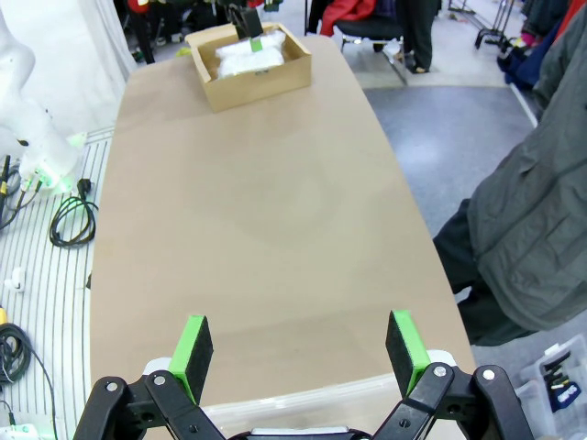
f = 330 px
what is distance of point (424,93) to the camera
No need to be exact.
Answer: About 215 cm.
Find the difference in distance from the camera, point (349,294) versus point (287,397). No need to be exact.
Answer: About 16 cm.
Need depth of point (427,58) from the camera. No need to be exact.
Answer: About 221 cm.
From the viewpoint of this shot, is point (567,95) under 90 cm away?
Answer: Yes.
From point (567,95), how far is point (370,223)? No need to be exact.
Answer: About 40 cm.
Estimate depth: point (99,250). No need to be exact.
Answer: About 54 cm.
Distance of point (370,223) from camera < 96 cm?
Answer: Yes.
